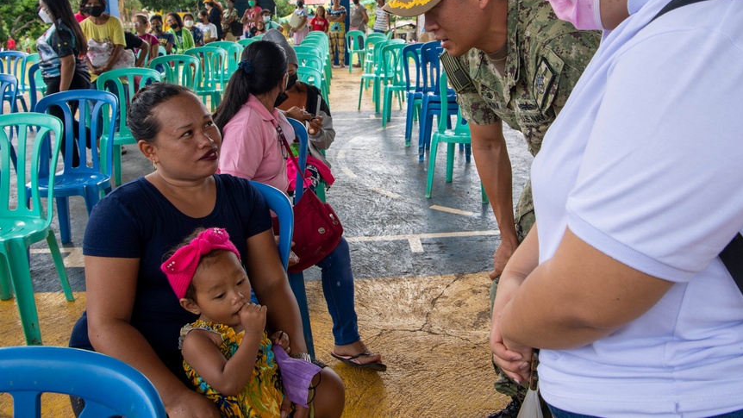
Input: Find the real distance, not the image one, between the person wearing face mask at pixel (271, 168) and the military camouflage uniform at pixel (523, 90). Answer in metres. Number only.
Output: 0.89
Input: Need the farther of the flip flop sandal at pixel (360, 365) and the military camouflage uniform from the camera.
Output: flip flop sandal
